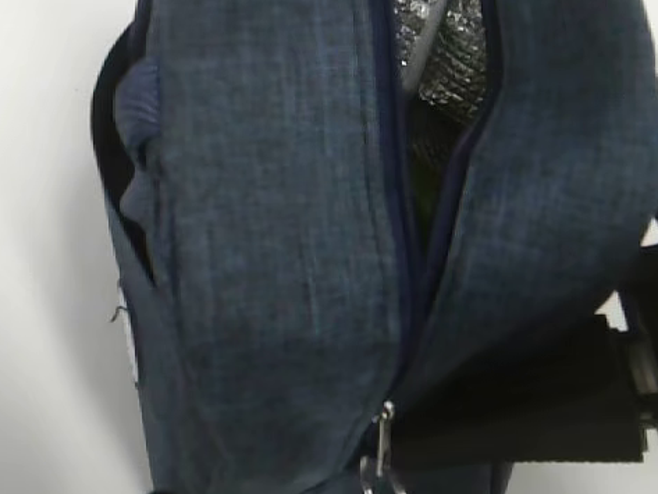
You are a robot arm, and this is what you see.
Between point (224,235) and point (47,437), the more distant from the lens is point (47,437).
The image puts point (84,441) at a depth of 10.9 inches.
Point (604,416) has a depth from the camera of 5.5 inches.
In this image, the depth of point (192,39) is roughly 4.8 inches.
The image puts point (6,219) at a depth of 12.5 inches.
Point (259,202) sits 4.7 inches from the camera.
